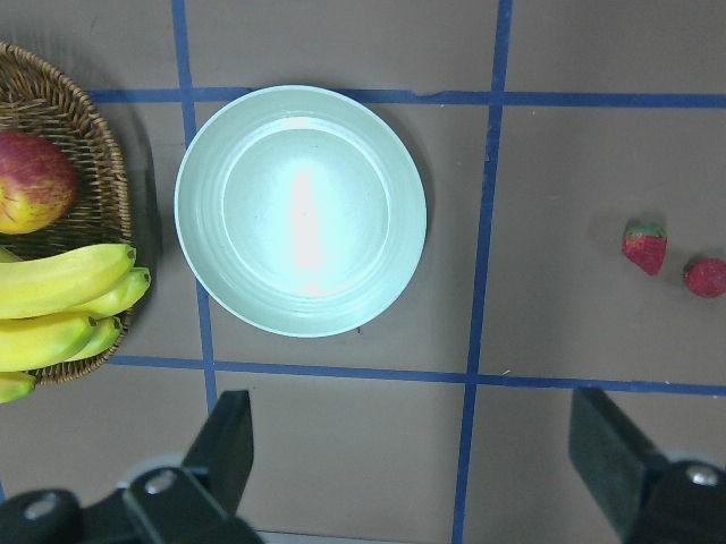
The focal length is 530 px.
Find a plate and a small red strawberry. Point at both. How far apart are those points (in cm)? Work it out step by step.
Plate: at (301, 203), depth: about 42.7 cm
Small red strawberry: at (643, 240), depth: about 39.6 cm
Offset in the image plane: about 26.2 cm
Depth offset = 42.7 - 39.6 = 3.1 cm
Total distance = sqrt(offset in the image plane^2 + depth offset^2) = sqrt(26.2^2 + 3.1^2) = 26.4 cm
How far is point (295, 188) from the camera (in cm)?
42.3
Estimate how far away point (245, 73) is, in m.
0.405
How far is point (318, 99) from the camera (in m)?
0.386
